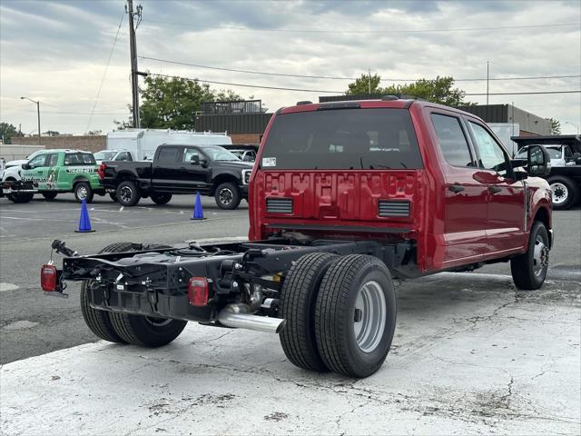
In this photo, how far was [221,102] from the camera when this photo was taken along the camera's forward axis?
207 feet

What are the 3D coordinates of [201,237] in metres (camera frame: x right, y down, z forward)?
(-1.75, 0.38, 14.01)

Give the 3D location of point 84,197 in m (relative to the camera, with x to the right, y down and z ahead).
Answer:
(-7.34, -0.73, 25.53)

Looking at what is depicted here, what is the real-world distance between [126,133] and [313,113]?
3058cm

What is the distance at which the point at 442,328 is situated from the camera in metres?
6.64

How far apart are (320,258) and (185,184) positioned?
17.4m

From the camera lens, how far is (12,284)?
29.7ft

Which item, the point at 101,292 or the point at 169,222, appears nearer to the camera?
the point at 101,292

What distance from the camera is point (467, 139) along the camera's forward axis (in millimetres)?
7098

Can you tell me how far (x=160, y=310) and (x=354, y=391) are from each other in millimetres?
1421

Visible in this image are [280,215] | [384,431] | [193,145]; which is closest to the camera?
[384,431]

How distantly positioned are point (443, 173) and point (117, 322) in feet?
10.0

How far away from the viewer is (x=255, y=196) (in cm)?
715

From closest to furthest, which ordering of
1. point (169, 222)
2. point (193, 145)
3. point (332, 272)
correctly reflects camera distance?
point (332, 272) → point (169, 222) → point (193, 145)

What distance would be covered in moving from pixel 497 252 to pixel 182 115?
233ft

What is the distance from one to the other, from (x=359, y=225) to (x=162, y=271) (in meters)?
2.31

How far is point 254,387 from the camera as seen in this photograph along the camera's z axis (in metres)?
4.96

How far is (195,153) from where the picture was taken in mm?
22312

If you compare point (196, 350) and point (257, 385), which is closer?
point (257, 385)

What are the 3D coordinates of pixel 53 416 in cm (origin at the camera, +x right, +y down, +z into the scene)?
(-150, 125, 451)

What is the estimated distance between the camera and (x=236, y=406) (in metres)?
4.57

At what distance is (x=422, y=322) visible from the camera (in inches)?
271

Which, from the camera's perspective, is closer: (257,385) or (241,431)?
(241,431)
